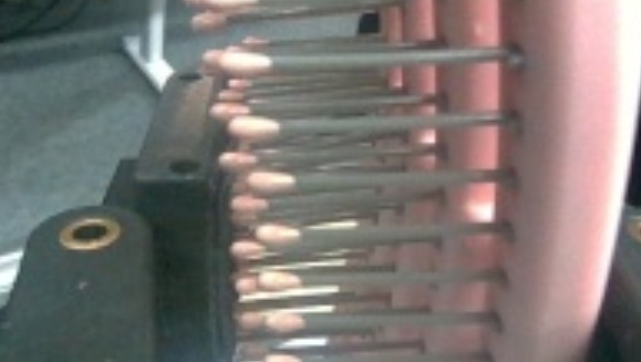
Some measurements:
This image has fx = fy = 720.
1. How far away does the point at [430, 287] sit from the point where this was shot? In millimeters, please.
77 mm.
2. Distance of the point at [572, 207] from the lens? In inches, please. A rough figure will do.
3 in.
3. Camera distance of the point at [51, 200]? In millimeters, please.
1367 mm.
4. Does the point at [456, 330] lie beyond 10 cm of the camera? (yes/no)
No.
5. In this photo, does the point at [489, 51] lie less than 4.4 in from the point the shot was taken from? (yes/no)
Yes.
